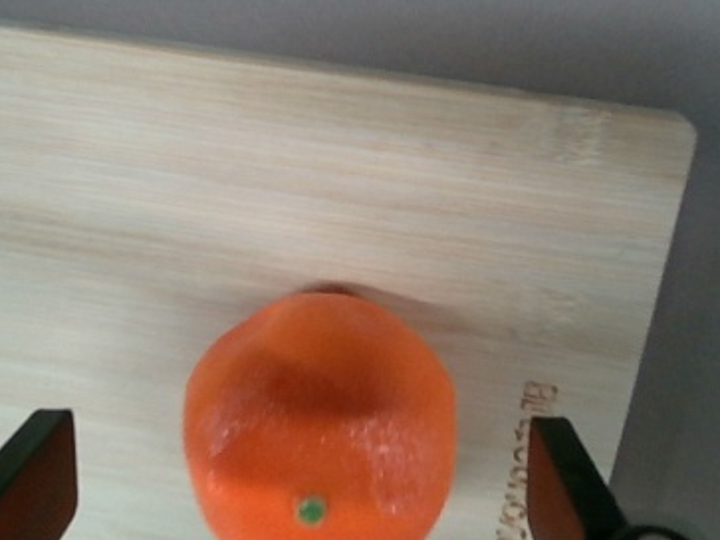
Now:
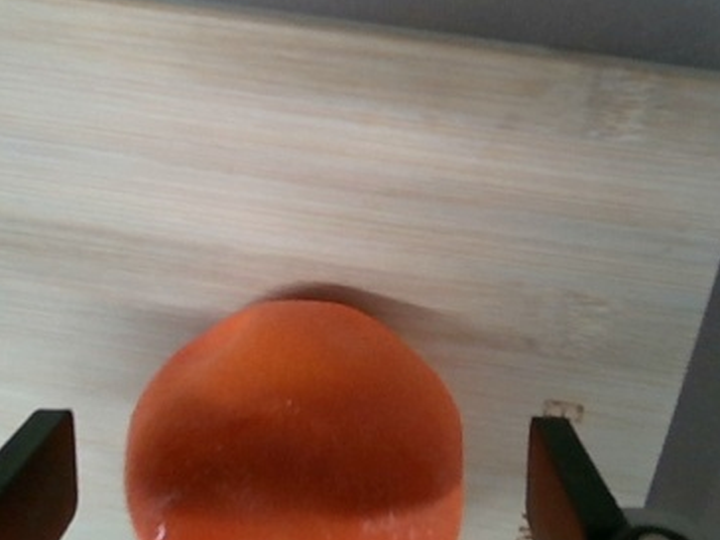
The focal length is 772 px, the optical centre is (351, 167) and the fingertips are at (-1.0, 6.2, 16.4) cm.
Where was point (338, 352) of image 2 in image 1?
[355, 331]
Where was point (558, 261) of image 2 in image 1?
[533, 263]
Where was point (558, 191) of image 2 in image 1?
[532, 205]
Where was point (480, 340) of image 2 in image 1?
[471, 330]
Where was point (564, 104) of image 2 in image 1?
[535, 134]
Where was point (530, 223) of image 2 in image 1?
[510, 231]
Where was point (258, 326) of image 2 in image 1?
[289, 314]
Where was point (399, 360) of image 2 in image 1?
[404, 339]
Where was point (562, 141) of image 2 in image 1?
[534, 165]
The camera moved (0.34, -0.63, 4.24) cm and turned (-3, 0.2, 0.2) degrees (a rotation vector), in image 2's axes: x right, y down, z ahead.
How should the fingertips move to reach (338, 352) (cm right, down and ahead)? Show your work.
Same point in image 1: (355, 331)
Lens distortion: small
Corrected for the turn = (355, 331) rotated by (3, -0.2, -0.2) degrees = (353, 289)
Parallax in y = 289 - 352 = -63 px
Pixels from centre = 289 - 167 = 122 px
Depth = (focal length * move down - pixels from centre * move ahead) / parallax = (772 * (-0.63) - 122 * 4.24) / (-63) = (-486.36 - 517.28) / (-63) = -1003.64 / (-63) = 15.9 cm
Right of the camera = (x - centre x) * depth / focal length = (338 - 351) * 15.9 / 772 = -0.3 cm
Down from the camera = (y - centre y) * depth / focal length = (352 - 167) * 15.9 / 772 = 3.8 cm
Offset = (right, down, depth) - fingertips = (-0.3, 3.8, 15.9) - (-1.0, 6.2, 16.4) = (0.7, -2.4, -0.5) cm
Between the fingers? no
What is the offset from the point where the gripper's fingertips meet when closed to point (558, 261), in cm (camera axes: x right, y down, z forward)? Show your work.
Same point in image 1: (533, 263)
Lens distortion: small
Corrected for the turn = (533, 263) rotated by (3, -0.2, -0.2) degrees = (530, 221)
Parallax in y = 221 - 261 = -40 px
Pixels from centre = 221 - 167 = 54 px
Depth = (focal length * move down - pixels from centre * move ahead) / parallax = (772 * (-0.63) - 54 * 4.24) / (-40) = (-486.36 - 228.96) / (-40) = -715.32 / (-40) = 17.9 cm
Right of the camera = (x - centre x) * depth / focal length = (558 - 351) * 17.9 / 772 = 4.8 cm
Down from the camera = (y - centre y) * depth / focal length = (261 - 167) * 17.9 / 772 = 2.2 cm
Offset = (right, down, depth) - fingertips = (4.8, 2.2, 17.9) - (-1.0, 6.2, 16.4) = (5.8, -4.0, 1.5) cm
Between the fingers? no
